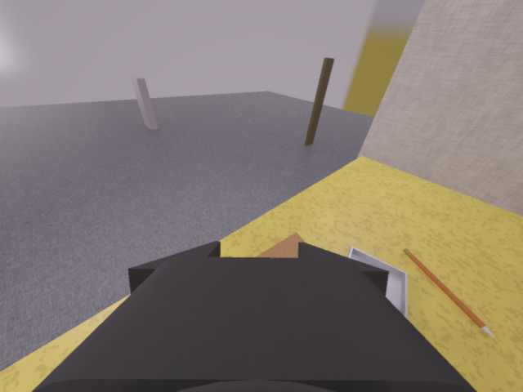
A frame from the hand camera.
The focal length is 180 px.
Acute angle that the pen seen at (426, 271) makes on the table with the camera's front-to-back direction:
18°
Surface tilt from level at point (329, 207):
0°
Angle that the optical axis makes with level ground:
38°
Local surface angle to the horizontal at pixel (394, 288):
0°
